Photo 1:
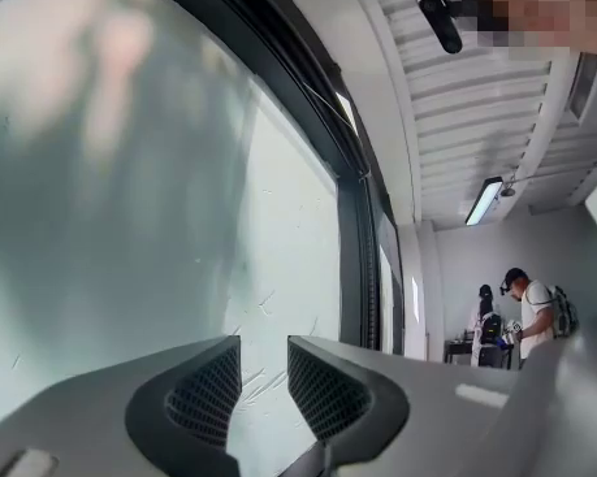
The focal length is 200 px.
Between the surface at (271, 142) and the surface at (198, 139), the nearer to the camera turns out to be the surface at (198, 139).
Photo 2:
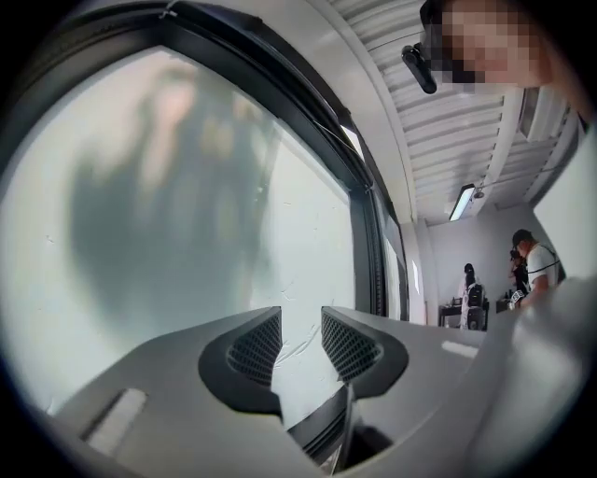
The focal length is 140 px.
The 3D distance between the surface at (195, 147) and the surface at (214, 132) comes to 52mm.
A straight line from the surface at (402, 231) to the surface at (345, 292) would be 2986mm long.
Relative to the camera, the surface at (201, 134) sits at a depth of 166mm.
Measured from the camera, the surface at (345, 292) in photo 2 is 402mm away.
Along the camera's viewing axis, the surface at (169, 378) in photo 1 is 54mm out.
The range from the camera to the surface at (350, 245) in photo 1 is 568mm.
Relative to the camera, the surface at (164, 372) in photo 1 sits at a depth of 57mm.
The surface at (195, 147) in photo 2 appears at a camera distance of 158mm.
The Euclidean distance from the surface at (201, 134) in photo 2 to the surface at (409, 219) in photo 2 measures 3389mm.
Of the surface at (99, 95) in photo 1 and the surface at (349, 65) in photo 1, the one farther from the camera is the surface at (349, 65) in photo 1.
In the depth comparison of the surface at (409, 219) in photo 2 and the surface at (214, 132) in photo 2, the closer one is the surface at (214, 132) in photo 2.
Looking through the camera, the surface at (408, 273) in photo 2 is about 2199mm away.
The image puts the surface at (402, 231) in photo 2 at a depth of 2588mm.
